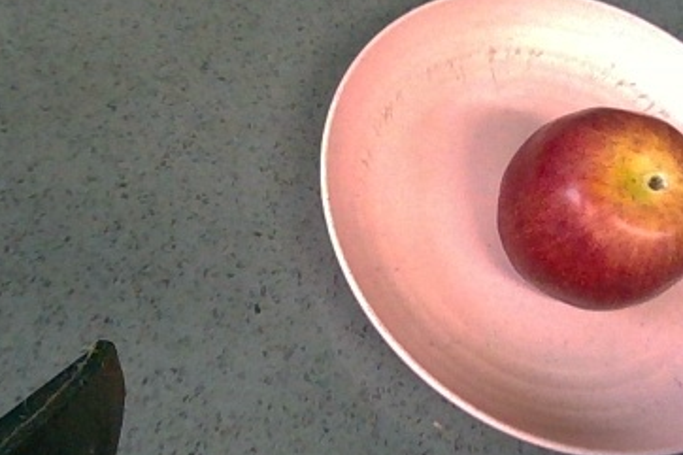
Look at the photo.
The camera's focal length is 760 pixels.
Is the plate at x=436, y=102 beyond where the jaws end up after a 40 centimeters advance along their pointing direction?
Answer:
Nope.
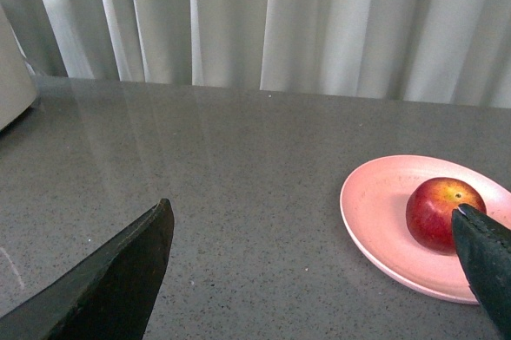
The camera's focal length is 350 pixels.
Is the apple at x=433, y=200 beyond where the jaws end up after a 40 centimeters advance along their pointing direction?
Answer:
Nope.
